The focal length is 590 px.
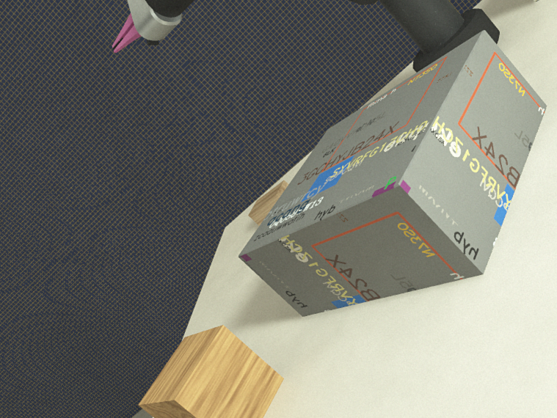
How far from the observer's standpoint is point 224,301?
616 millimetres

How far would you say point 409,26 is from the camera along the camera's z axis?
57.1 centimetres

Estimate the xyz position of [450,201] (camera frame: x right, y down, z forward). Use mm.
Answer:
(90, -4, 311)

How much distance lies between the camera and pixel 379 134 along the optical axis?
37.9 cm

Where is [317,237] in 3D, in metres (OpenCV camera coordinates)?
(0.024, 0.017, 0.358)

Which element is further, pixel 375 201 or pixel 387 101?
pixel 387 101

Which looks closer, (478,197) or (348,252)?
(478,197)

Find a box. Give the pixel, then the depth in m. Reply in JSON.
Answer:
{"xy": [403, 186], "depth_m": 0.294}

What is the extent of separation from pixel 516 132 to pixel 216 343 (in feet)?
0.744

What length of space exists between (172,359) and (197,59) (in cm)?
245.8

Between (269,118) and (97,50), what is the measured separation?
84.8 centimetres

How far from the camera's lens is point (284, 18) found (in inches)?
103.49

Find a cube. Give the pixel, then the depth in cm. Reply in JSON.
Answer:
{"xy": [212, 385], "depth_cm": 36.0}

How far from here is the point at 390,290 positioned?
1.179 feet

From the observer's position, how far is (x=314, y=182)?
16.21 inches

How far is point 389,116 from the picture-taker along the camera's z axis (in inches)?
15.46

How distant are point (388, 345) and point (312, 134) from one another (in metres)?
2.527

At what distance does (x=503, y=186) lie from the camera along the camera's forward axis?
1.115 ft

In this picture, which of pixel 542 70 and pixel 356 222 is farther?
pixel 542 70
